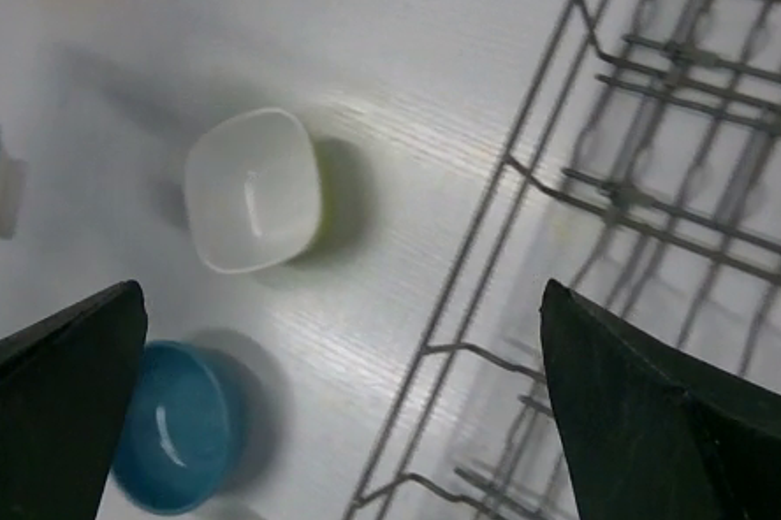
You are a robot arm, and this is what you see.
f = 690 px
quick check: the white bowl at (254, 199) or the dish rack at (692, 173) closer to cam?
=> The dish rack
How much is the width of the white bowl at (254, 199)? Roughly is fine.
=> Approximately 91 mm
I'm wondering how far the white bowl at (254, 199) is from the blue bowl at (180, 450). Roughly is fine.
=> Approximately 190 mm
